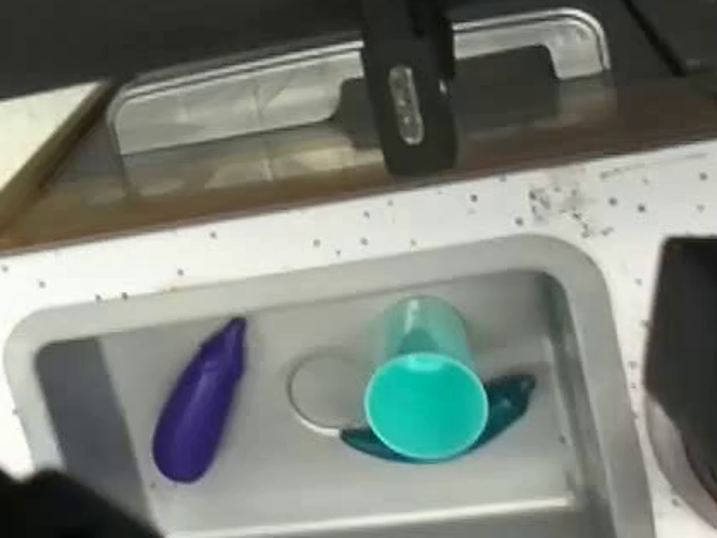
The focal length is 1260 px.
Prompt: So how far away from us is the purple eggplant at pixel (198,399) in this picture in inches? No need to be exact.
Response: 24

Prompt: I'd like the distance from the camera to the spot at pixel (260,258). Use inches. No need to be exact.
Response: 21

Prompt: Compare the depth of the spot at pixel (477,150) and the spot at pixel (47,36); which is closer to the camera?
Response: spot at pixel (47,36)

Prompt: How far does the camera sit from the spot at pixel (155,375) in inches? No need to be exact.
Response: 25

